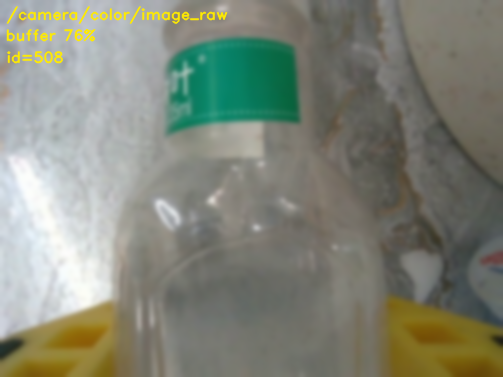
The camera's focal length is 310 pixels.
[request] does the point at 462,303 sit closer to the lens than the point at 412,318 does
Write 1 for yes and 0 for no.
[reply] 0
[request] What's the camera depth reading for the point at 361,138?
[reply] 11.9 centimeters
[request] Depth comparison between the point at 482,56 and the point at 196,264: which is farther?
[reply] the point at 482,56
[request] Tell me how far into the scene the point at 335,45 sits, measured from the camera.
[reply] 11.7 centimeters
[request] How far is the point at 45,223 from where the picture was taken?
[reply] 10.4 centimeters
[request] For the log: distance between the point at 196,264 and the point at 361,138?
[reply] 8.4 centimeters
